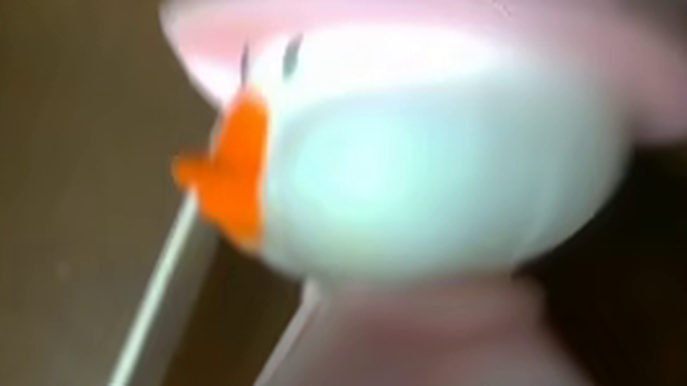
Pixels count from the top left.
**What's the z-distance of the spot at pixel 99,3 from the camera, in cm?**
Its depth is about 23.8 cm.

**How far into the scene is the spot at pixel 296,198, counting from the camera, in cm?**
Approximately 10.4 cm.

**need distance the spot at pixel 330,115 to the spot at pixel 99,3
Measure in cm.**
~15.5 cm

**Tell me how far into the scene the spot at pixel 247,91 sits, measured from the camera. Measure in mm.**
It's roughly 111 mm from the lens.

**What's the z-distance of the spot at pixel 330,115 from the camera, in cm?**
Its depth is about 10.4 cm.

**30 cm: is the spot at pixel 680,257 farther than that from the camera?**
no

